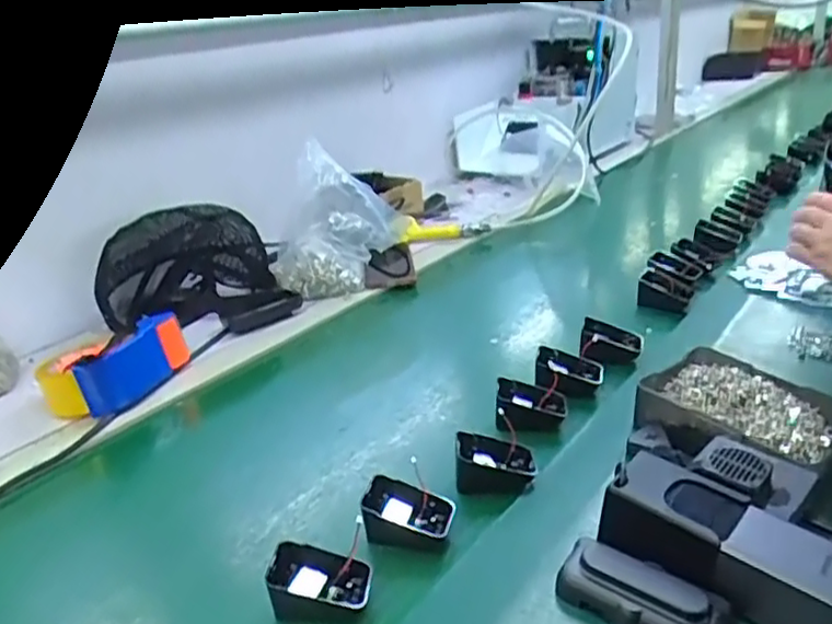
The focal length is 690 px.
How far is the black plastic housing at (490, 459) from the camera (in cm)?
59.2
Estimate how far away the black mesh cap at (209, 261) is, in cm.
97.4
